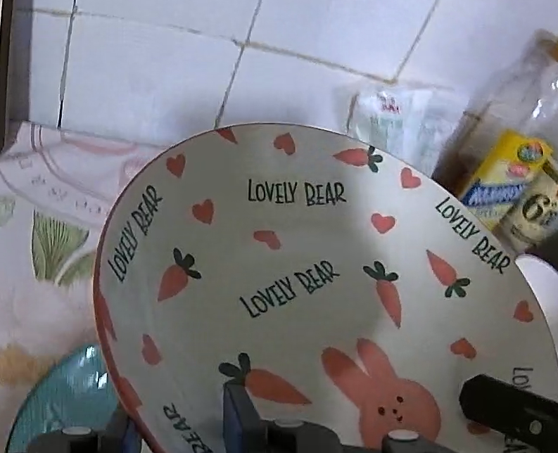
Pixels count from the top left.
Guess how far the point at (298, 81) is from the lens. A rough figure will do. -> 49 cm
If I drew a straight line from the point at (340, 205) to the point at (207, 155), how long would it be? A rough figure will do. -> 6 cm
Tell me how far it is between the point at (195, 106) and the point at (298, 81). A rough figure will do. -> 10 cm
